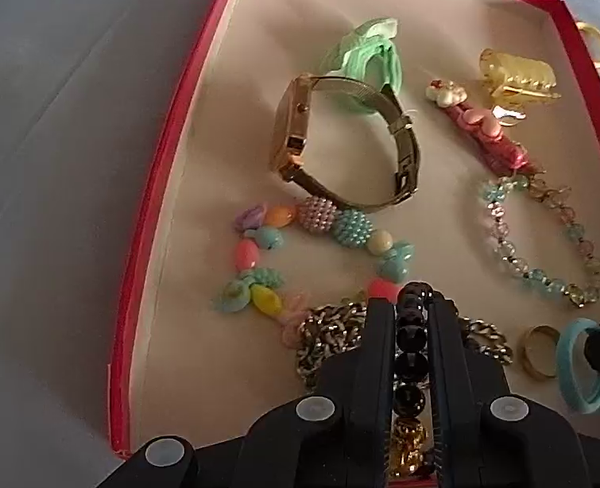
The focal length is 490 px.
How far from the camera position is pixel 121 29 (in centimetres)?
20.3

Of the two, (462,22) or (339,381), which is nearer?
(339,381)

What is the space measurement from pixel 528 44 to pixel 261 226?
224mm

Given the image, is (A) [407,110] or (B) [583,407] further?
(A) [407,110]

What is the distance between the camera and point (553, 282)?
0.184 meters

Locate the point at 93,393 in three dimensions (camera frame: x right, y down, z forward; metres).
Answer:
(-0.066, 0.047, 0.139)

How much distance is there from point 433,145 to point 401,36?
7.2cm

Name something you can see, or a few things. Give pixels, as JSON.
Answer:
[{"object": "multicoloured bead bracelet", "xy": [312, 246]}]

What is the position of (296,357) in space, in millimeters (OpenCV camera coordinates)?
(-2, 36, 156)

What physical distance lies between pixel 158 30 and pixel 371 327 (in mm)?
174

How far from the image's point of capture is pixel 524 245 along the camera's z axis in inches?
7.77

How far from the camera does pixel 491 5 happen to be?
0.280 metres

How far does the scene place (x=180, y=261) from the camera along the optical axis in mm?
162

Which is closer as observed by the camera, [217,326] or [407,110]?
[217,326]

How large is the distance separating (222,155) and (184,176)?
0.056 feet

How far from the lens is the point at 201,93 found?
0.192m

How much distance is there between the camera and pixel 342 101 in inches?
8.20

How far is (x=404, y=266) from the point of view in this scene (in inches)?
6.86
